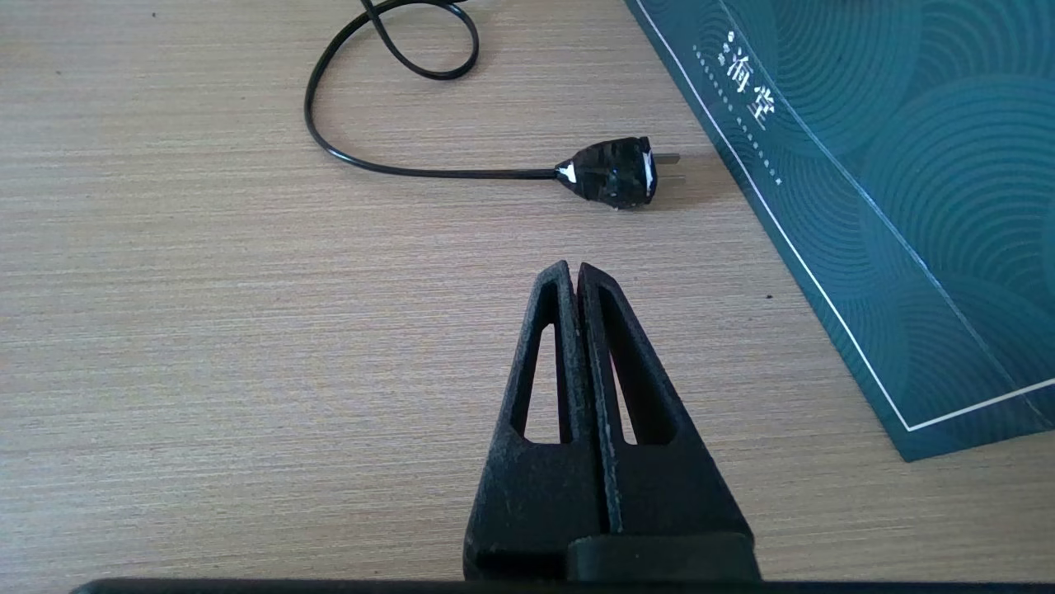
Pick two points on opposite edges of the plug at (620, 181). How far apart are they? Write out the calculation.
Actual size ≈ 3.0 cm
Opposite edges: (613, 140), (625, 208)
Apparent size = √((625 - 613)² + (208 - 140)²) = 69 px
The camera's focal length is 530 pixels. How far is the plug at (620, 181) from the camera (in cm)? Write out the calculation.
Depth = focal length × actual size / apparent size = 530 × 3.0 / 69 = 23.0 cm
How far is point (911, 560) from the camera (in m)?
0.19
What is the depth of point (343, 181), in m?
0.24
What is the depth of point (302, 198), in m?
0.24
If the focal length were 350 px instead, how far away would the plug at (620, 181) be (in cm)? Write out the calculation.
Depth = focal length × actual size / apparent size = 350 × 3.0 / 69 = 15.2 cm
